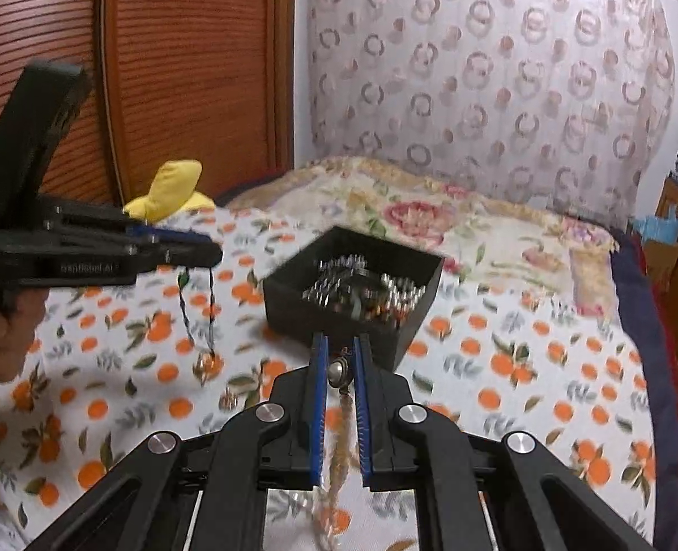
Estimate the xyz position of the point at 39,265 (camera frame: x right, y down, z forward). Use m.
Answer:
(-0.126, -0.002, 0.107)

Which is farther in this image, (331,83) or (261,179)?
(331,83)

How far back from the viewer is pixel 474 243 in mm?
1046

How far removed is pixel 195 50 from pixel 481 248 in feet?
3.597

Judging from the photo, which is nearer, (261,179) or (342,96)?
(261,179)

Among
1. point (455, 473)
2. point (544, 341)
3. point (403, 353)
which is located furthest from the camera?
point (544, 341)

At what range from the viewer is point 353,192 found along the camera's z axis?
128.2cm

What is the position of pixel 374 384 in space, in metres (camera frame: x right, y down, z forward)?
(0.010, 0.030, 0.093)

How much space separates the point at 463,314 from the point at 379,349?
0.132 meters

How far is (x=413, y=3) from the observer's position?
61.05 inches

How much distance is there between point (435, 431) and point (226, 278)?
0.355 m

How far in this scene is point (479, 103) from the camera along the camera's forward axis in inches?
67.82

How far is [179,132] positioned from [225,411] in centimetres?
96.5

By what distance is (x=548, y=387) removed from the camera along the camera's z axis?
0.874 feet

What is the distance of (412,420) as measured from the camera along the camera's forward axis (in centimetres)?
7.8

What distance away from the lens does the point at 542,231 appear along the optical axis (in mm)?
1126

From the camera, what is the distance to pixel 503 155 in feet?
5.952
